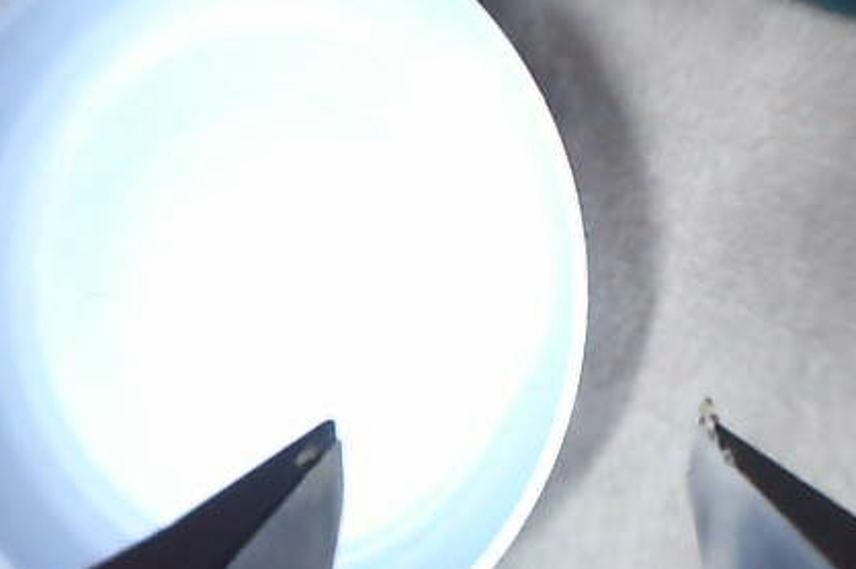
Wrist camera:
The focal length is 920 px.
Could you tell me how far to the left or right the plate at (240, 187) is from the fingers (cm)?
left 7.8
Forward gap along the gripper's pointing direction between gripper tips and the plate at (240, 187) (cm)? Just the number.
13.6
